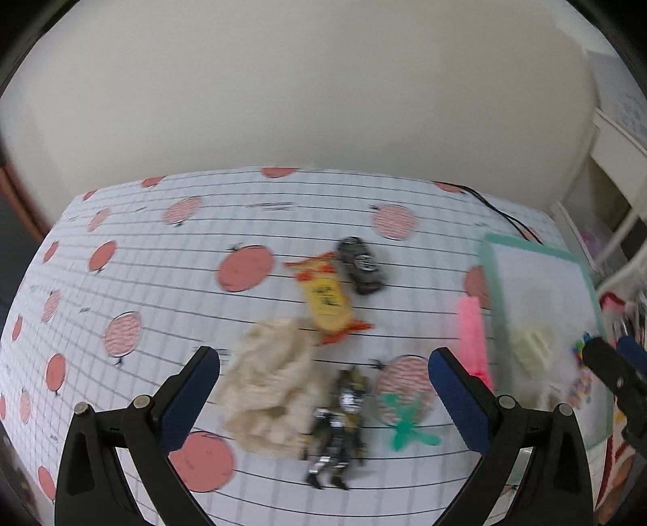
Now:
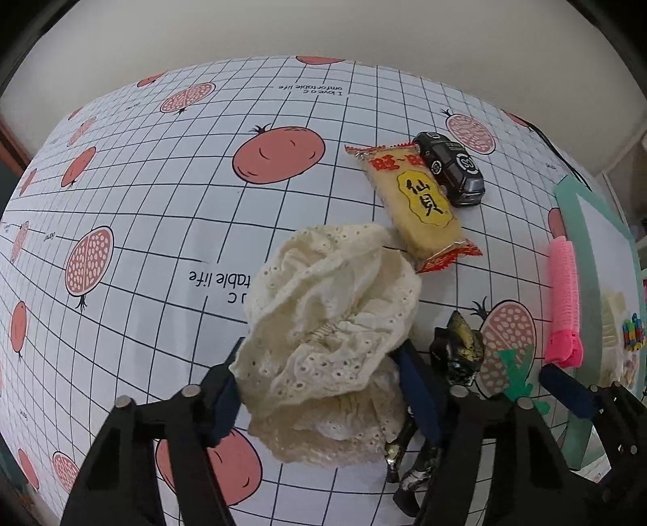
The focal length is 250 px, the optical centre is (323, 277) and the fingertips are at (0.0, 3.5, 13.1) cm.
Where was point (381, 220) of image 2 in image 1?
[308, 311]
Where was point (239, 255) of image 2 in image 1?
[223, 337]
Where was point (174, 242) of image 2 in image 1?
[184, 328]
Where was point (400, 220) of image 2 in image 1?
[312, 313]
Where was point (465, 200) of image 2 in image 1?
[368, 288]
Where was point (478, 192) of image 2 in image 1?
[376, 282]
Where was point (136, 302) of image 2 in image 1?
[162, 364]
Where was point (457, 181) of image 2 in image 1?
[359, 277]
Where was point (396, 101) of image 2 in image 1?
[333, 208]
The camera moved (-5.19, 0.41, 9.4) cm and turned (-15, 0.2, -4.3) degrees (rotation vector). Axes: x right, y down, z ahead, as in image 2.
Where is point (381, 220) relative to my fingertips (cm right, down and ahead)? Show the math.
Match in image 1: (308, 311)
Lens distortion: small
With the camera's turn undone = (308, 311) rotated by (15, -0.2, 4.3) degrees = (307, 244)
Shift in x = 307 - 381 = -74 px
Pixels from centre = 307 - 323 = -16 px
Depth = (focal length * move right - pixels from centre * move ahead) / shift = (250 * (-5.19) - (-16) * 9.4) / (-74) = (-1297.5 - (-150.4)) / (-74) = -1147.1 / (-74) = 15.5 cm
Right of the camera: about 3.8 cm
Down from the camera: about -3.7 cm
From the fingertips = (right, down, depth) - fingertips = (3.8, -3.7, 15.5) - (0.0, 3.5, 13.1) = (3.8, -7.2, 2.4) cm
Between the fingers? no
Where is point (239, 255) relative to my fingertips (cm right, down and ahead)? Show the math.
Match in image 1: (223, 337)
Lens distortion: too large to triangulate
Depth: about 13.5 cm
Right of the camera: about -4.8 cm
Down from the camera: about -1.3 cm
From the fingertips = (right, down, depth) - fingertips = (-4.8, -1.3, 13.5) - (0.0, 3.5, 13.1) = (-4.8, -4.8, 0.4) cm
Between the fingers? no
